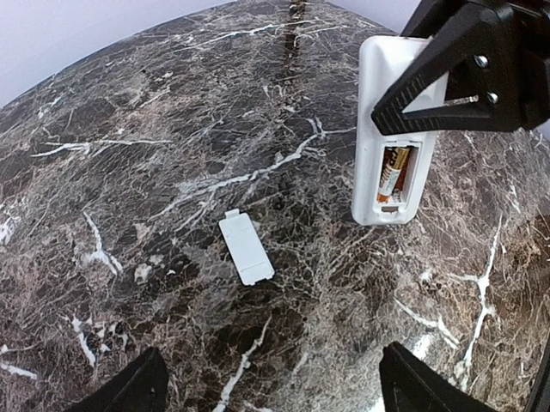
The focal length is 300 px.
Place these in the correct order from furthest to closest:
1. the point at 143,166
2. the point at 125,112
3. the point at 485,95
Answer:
the point at 125,112
the point at 143,166
the point at 485,95

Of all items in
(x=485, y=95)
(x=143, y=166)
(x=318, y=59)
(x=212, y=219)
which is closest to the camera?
(x=485, y=95)

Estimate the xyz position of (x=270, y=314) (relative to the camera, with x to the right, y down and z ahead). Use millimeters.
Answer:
(2, 74, 194)

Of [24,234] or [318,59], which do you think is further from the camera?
[318,59]

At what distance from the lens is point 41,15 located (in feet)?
0.937

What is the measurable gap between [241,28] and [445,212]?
403mm

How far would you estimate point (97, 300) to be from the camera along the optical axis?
0.185 m

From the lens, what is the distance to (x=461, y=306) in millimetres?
202

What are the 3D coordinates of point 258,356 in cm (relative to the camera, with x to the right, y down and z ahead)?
(-0.6, 9.9, 17.8)

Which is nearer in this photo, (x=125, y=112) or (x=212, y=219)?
(x=212, y=219)

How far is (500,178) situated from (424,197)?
144 millimetres

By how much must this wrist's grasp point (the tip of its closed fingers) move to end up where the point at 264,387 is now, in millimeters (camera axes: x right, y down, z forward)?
(-5, 63, 74)

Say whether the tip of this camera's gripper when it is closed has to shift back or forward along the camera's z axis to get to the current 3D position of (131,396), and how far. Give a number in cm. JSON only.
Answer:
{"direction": "back", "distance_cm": 2.7}

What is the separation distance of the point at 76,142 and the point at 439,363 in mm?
396

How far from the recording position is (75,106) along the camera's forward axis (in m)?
0.298

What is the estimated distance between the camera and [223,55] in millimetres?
367

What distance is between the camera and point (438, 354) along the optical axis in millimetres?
181

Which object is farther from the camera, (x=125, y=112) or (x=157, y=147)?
(x=125, y=112)

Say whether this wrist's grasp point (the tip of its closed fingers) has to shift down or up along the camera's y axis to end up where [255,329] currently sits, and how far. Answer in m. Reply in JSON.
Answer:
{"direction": "down", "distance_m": 0.028}

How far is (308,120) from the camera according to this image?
0.303m

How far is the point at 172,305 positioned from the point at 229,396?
0.074 metres

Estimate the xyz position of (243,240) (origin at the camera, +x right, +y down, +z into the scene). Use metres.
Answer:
(-0.018, 0.025, 0.220)

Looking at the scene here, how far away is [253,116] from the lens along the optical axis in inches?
11.78

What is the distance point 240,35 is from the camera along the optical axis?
0.405 m

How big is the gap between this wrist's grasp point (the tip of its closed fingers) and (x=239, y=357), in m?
0.098

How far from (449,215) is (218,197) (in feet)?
0.722

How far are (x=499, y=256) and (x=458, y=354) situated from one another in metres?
0.117
